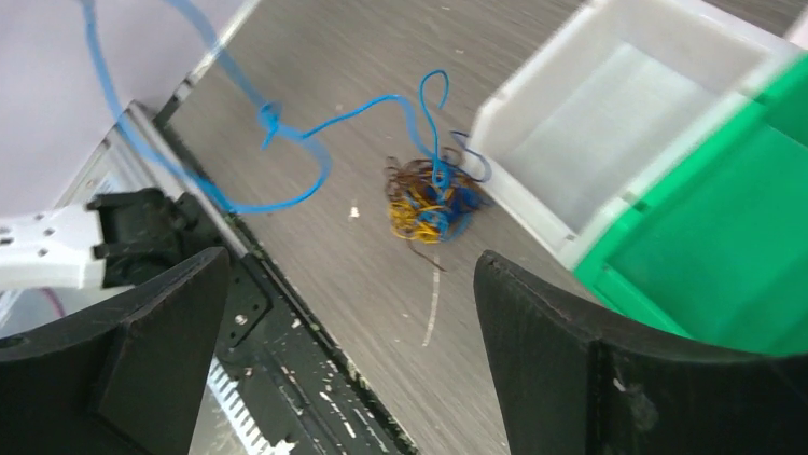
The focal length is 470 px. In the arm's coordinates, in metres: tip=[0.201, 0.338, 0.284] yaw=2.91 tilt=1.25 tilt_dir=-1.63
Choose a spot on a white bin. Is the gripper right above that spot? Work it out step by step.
White bin: at (653, 64)
Where the gripper would land: (506, 321)
Error right in the picture ≈ 0.139 m
Error up in the picture ≈ 0.192 m
Picture right, in the arm's axes = (cos(yaw), sin(yaw)) = (cos(2.91), sin(2.91)) = (-0.973, 0.230)
Picture up, in the arm's axes = (-sin(yaw), cos(yaw)) = (-0.230, -0.973)
Move = error right × picture right + error up × picture up = 0.139 × (-0.973, 0.230) + 0.192 × (-0.230, -0.973) = (-0.179, -0.155) m
New position = tip + move = (0.201, 0.338) + (-0.179, -0.155) = (0.022, 0.183) m
Distance to move = √((-0.179)² + (-0.155)²) = 0.237 m
Lined up (within 0.02 m)? 0.237 ≥ 0.02, so no
